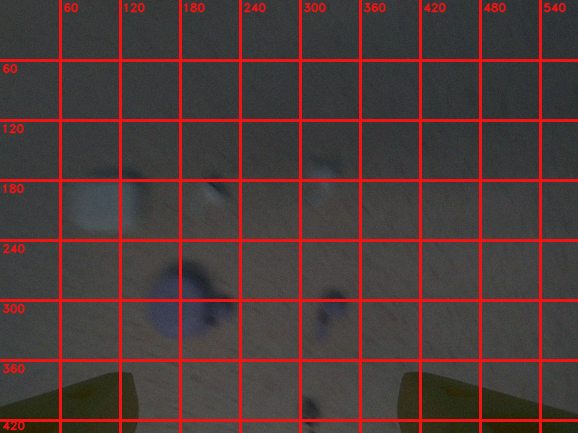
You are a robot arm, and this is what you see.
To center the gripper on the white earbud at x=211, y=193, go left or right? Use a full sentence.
Horizontally, the white earbud at x=211, y=193 is offset from the gripper to the left.
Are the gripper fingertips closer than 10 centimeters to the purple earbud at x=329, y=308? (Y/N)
N
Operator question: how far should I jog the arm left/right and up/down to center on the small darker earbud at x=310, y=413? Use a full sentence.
Centering the claw on the small darker earbud at x=310, y=413 means moving it 3.2 centimeters right and 14.8 centimeters down.
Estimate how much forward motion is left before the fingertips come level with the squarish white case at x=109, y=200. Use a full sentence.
Looking down the gripper's axis, the fingertips are behind the squarish white case at x=109, y=200 by 22.0 centimeters.
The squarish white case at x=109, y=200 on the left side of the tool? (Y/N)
Y
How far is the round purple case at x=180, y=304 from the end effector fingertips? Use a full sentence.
From the fingertips, the distance to the round purple case at x=180, y=304 comes to 19.6 centimeters.
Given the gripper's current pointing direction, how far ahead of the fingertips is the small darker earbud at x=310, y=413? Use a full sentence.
The gripper's remaining advance to be level with the small darker earbud at x=310, y=413 is 12.1 centimeters.
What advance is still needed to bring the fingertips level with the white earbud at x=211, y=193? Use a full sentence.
Only counting the approach direction, the white earbud at x=211, y=193 is forward of the fingertip plane by 21.1 centimeters.
